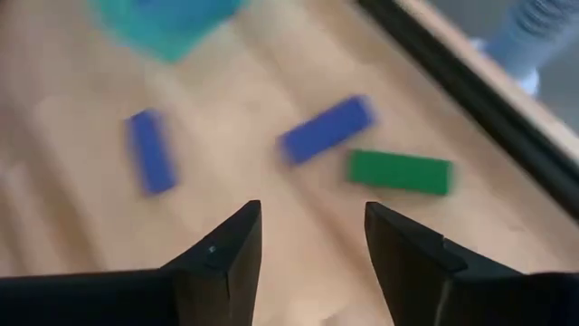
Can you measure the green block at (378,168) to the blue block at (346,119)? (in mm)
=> The 3D distance between the green block at (378,168) and the blue block at (346,119) comes to 46 mm.
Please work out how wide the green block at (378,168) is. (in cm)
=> Side to side, the width of the green block at (378,168) is about 2.4 cm.
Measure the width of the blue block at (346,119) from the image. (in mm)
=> The breadth of the blue block at (346,119) is about 27 mm.
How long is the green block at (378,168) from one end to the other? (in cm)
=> The span of the green block at (378,168) along its longest direction is 7.1 cm.
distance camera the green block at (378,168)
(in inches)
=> The green block at (378,168) has a depth from the camera of 8.5 in.
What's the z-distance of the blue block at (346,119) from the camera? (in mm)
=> Measured from the camera, the blue block at (346,119) is 229 mm away.
